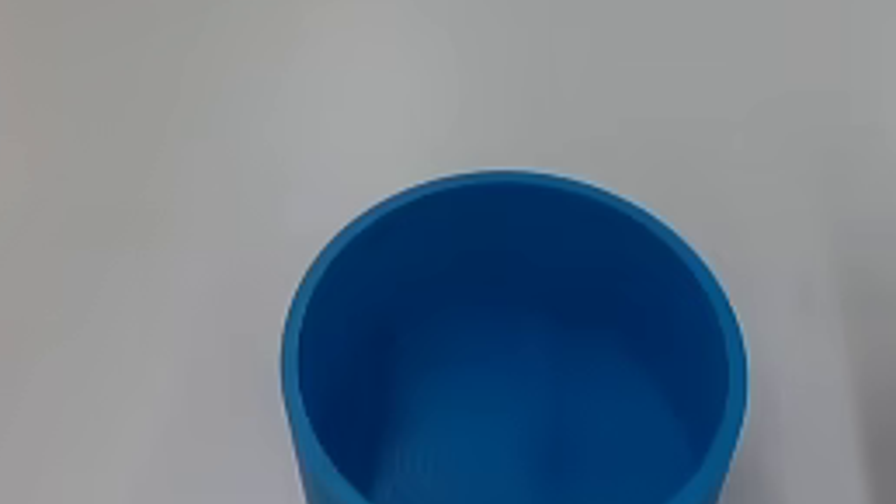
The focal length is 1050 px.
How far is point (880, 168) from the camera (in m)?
0.57
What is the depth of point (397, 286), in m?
0.44
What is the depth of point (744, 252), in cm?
53.4
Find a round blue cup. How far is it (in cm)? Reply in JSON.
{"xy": [512, 356], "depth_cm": 46.8}
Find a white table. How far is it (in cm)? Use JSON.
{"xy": [102, 130], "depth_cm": 62.1}
